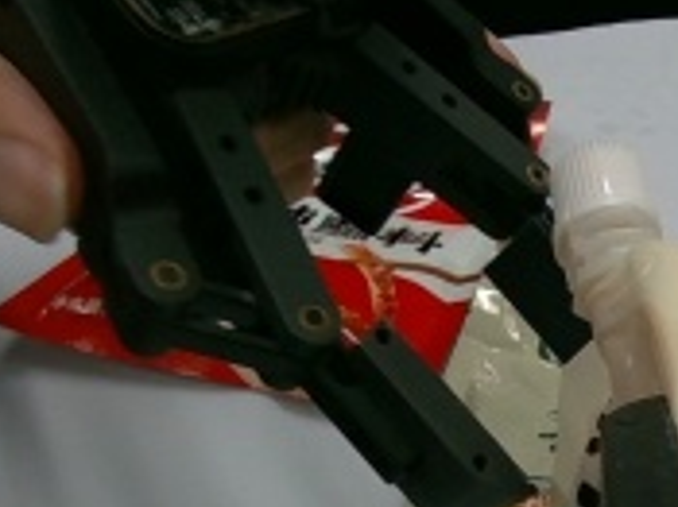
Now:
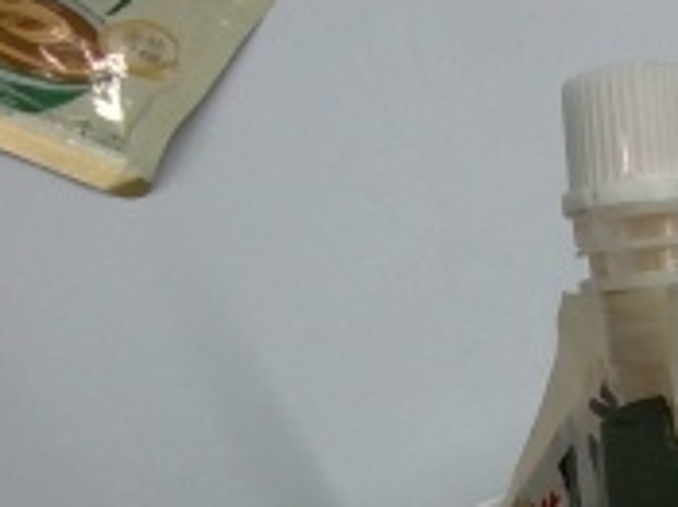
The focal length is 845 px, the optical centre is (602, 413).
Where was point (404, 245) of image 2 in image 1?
out of view
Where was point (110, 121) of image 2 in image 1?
out of view
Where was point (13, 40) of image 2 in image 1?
out of view
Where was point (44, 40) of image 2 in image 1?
out of view
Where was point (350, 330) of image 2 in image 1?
out of view
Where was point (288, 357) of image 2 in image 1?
out of view
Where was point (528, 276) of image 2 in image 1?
out of view
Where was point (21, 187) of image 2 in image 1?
out of view
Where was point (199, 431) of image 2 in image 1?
out of view
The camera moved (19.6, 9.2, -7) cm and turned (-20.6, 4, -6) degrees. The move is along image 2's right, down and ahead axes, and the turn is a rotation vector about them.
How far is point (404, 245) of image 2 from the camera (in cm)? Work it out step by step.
Match in image 1: out of view, so can't triangulate
Depth by eye ~ 34.3 cm
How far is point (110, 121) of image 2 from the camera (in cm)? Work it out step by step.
Match in image 1: out of view, so can't triangulate
Depth by eye ~ 31.8 cm
